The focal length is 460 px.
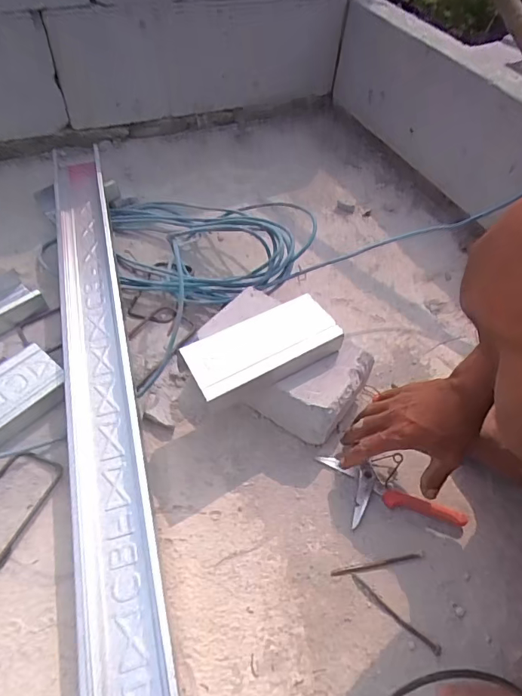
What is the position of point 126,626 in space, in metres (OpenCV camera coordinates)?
(-0.123, 0.255, 0.418)

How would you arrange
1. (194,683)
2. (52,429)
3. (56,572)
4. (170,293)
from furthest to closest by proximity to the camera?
(170,293) > (52,429) > (56,572) > (194,683)

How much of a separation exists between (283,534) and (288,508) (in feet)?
0.092

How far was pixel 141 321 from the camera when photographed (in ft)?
2.186

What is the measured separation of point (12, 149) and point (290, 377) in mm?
763

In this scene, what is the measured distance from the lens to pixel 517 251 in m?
0.210

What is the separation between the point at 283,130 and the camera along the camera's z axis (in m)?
1.040

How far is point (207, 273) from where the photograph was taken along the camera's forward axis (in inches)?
29.45

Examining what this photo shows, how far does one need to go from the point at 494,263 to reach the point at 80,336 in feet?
1.705

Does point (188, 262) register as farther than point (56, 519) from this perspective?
Yes

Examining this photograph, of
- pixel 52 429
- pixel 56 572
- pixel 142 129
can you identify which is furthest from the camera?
pixel 142 129

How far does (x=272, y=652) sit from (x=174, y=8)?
2.567ft

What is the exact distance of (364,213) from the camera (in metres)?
0.855

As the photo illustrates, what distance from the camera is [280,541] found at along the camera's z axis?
0.488m

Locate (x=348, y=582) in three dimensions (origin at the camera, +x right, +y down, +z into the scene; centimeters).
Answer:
(9.0, 23.9, 46.6)

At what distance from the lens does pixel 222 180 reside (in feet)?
2.929

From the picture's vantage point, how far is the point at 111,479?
49.8cm

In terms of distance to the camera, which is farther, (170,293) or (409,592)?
(170,293)

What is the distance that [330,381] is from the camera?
53.3 centimetres

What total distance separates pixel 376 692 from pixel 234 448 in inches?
10.75

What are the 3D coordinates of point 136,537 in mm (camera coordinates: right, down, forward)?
(-127, 194, 466)

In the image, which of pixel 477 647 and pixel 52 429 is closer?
pixel 477 647

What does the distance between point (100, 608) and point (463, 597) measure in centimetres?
35.9
